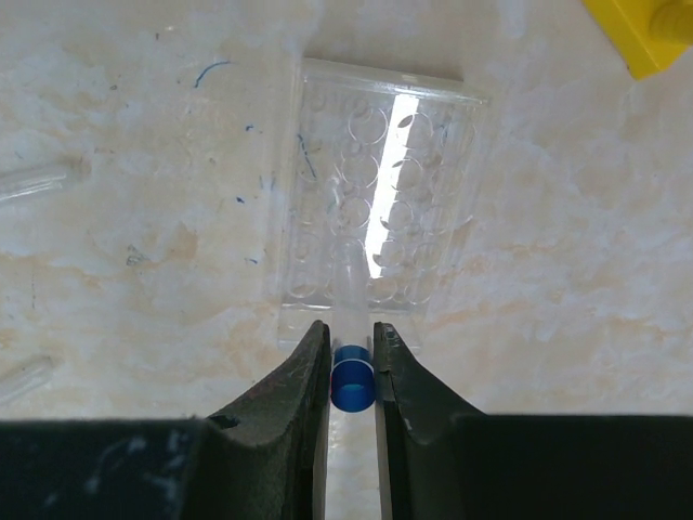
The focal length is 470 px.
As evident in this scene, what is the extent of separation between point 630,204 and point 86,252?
0.288 meters

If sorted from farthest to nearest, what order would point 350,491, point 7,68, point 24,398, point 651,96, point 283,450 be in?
point 350,491 → point 24,398 → point 651,96 → point 7,68 → point 283,450

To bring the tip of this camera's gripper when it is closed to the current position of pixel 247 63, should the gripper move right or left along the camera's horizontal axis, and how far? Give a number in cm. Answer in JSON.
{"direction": "left", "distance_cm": 4.5}

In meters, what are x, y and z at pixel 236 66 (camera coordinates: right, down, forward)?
(-0.046, -0.082, 0.200)

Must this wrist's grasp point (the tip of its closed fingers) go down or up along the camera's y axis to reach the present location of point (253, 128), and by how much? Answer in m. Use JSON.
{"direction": "up", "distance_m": 0.081}

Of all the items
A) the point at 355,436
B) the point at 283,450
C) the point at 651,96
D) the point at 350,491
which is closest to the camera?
the point at 283,450

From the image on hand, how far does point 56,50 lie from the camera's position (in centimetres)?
19.1

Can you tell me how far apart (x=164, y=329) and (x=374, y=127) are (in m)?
0.158

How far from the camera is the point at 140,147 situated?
21.3cm

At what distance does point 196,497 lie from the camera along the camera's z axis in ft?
0.109

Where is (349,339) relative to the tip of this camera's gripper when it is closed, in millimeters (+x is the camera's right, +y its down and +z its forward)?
(-3, 2, -12)

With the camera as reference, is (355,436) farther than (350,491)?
No

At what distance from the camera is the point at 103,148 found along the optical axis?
0.695ft

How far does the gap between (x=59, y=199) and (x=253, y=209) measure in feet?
0.289

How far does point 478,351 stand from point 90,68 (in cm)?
25.3

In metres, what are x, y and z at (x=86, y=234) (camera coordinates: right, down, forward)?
(-0.125, -0.012, 0.231)

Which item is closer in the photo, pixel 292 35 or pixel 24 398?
pixel 292 35

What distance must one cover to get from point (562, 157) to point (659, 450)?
231 millimetres

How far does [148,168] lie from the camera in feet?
0.715

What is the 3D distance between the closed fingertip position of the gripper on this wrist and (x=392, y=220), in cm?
10.5

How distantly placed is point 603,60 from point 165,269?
0.777 feet

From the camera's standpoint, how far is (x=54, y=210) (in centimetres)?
22.4

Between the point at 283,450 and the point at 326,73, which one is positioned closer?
the point at 283,450

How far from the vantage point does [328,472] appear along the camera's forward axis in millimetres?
339

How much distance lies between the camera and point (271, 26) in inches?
7.62

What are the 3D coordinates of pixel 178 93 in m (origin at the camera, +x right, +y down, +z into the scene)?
(-0.072, -0.071, 0.203)

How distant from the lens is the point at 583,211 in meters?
0.251
